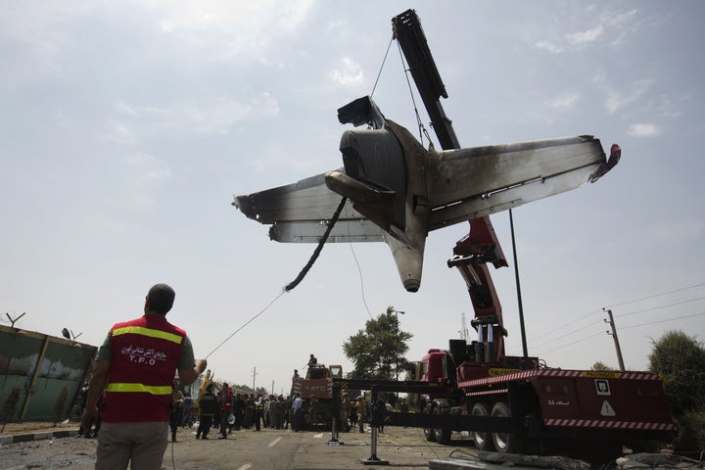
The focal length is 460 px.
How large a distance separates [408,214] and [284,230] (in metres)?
3.53

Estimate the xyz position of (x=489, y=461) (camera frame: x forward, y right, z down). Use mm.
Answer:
(7918, 2355, 3909)

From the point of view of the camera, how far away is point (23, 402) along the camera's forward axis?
50.5 feet

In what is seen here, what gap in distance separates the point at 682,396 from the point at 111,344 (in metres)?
17.2

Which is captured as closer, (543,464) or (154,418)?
(154,418)

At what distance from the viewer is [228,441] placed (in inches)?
541

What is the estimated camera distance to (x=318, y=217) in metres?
10.7

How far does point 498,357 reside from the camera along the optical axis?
507 inches

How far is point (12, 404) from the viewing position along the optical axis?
14.9m

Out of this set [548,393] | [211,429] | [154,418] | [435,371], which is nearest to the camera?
[154,418]

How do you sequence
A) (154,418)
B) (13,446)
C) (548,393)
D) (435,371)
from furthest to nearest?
1. (435,371)
2. (13,446)
3. (548,393)
4. (154,418)

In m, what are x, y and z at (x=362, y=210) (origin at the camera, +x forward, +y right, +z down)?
(7.64, 0.17, -0.42)

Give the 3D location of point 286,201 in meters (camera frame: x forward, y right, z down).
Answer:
(10.56, -1.52, -0.78)

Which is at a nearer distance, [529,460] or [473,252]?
[529,460]

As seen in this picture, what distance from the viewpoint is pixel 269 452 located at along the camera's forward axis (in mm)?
10086

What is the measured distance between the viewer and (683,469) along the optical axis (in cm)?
641

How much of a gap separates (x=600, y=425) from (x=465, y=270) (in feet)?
19.1

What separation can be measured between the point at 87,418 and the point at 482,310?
1172cm

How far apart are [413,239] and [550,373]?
3.60 meters

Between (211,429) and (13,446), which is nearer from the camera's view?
(13,446)

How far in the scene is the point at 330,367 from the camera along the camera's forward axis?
23.4 meters

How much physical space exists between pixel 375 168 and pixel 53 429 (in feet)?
44.4

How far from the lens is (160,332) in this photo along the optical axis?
347cm
